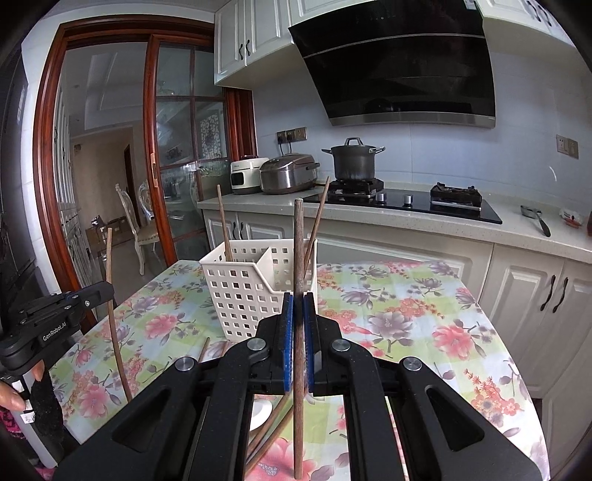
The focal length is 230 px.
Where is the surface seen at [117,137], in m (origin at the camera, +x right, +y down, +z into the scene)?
(-4.049, -2.417, 3.523)

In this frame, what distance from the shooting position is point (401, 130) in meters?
1.025

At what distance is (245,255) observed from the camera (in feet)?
1.175

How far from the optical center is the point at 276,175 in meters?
1.181

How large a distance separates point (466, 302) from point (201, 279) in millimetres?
623

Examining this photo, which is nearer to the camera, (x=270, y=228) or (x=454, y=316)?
(x=454, y=316)

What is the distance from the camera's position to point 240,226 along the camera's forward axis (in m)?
1.177

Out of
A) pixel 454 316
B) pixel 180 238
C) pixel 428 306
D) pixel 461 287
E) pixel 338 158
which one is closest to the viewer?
pixel 454 316

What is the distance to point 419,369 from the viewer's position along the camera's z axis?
0.058 metres

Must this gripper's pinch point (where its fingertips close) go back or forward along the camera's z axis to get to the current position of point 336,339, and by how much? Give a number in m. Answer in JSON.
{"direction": "back", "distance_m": 0.052}

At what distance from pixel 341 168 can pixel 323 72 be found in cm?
54.2

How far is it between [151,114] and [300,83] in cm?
100.5

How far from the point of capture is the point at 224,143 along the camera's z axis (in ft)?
5.355

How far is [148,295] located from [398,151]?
127.5 cm

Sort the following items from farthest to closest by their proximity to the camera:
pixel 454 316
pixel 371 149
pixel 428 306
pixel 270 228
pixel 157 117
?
pixel 157 117
pixel 270 228
pixel 371 149
pixel 428 306
pixel 454 316

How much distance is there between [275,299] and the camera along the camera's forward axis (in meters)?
0.288

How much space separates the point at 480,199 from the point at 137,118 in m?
5.438

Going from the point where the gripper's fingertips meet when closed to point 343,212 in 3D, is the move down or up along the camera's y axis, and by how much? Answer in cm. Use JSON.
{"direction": "up", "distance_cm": 14.3}

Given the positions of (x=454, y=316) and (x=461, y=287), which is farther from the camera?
(x=461, y=287)

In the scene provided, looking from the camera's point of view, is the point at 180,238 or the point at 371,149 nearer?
the point at 371,149

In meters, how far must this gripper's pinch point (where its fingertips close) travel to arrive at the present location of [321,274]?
0.418

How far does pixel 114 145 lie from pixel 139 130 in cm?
98.3

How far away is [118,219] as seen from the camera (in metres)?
4.333

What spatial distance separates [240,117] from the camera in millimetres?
1598

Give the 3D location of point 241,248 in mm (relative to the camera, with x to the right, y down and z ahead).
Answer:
(-90, 7, 357)

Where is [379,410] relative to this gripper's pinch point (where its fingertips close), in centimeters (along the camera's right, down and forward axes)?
(2.0, 0.6, -8.5)

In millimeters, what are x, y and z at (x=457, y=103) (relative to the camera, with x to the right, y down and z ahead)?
(724, -639, 692)
